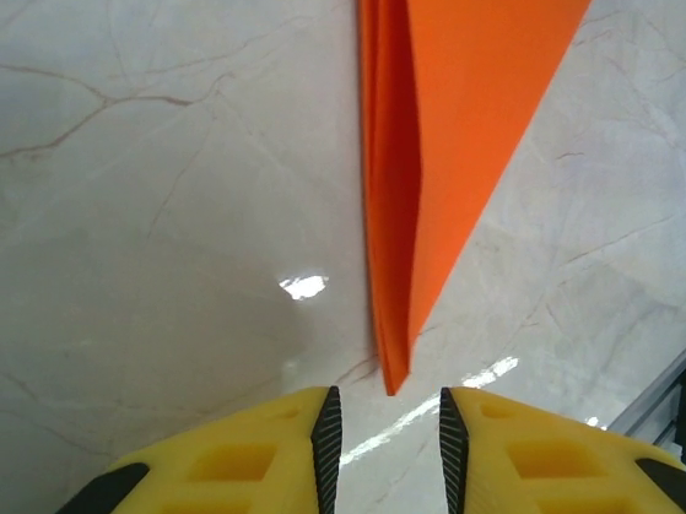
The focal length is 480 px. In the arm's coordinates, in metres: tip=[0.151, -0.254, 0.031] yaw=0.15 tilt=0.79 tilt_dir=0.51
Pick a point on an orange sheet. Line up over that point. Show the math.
Orange sheet: at (470, 15)
Going straight down, the gripper lands at: (332, 377)
Gap right in the picture ≈ 0.041 m
Gap up in the picture ≈ 0.080 m
Picture right, in the arm's axes = (cos(yaw), sin(yaw)) = (cos(0.15), sin(0.15)) = (0.989, 0.149)
Picture up, in the arm's axes = (-sin(yaw), cos(yaw)) = (-0.149, 0.989)
Move = gap right × picture right + gap up × picture up = 0.041 × (0.989, 0.149) + 0.080 × (-0.149, 0.989) = (0.029, 0.085) m
New position = tip + move = (0.151, -0.254) + (0.029, 0.085) = (0.180, -0.169) m
Length of the move = √(0.029² + 0.085²) = 0.090 m
Lined up to begin with (within 0.02 m)? 0.090 ≥ 0.02, so no
